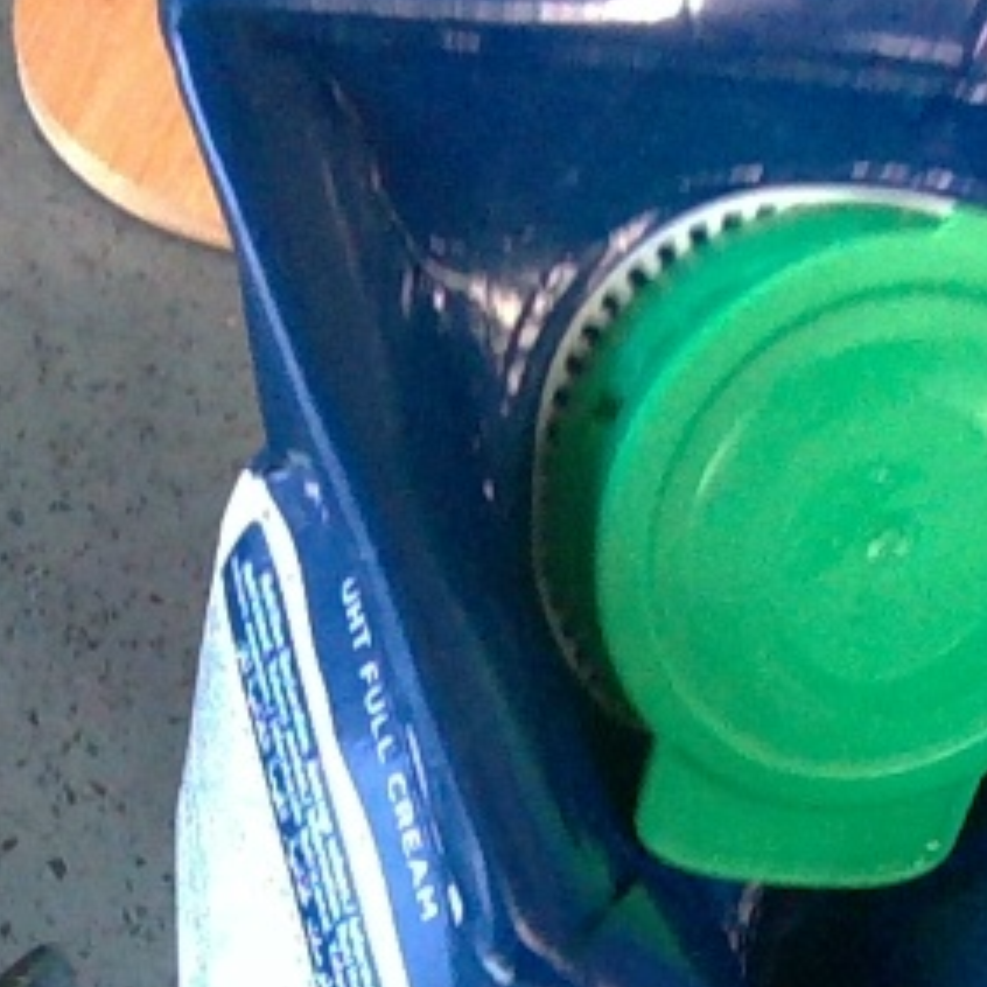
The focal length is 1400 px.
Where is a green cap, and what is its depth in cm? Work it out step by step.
Pixel: (855, 460)
Opposite edges: (855, 204), (855, 883)
Apparent size = 883 - 204 = 679 px
True size ≈ 3.4 cm
Distance = focal length · true size / apparent size = 1400 · 3.4 / 679 = 7.0 cm
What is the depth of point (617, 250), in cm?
6.9
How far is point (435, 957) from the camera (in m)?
0.123
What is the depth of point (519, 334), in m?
0.070
